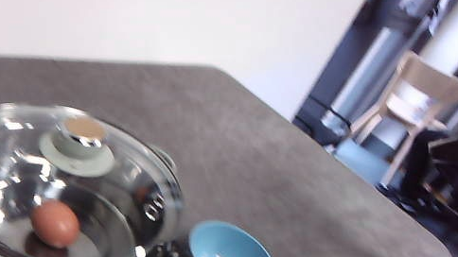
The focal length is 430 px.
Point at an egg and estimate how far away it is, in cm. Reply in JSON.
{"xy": [56, 224], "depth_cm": 47.1}
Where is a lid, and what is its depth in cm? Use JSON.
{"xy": [15, 158], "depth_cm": 46.2}
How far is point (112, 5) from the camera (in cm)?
93.5
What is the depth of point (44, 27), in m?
0.879
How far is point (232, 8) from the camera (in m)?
1.164
